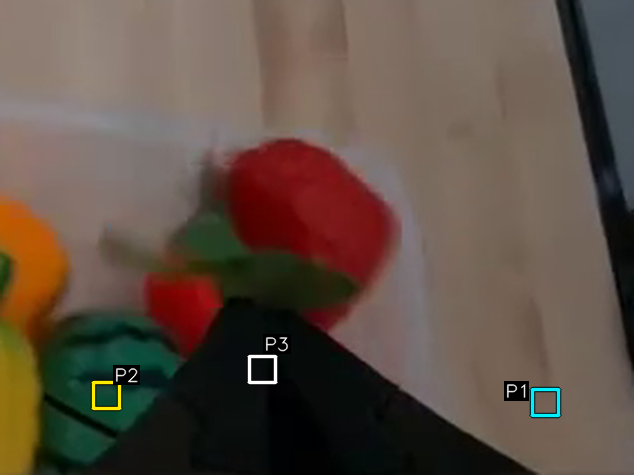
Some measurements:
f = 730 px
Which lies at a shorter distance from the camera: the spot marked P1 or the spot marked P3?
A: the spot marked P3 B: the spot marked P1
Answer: A
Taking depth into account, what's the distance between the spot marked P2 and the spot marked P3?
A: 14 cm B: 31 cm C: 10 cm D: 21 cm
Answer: A
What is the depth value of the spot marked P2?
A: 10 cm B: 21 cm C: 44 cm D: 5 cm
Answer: B
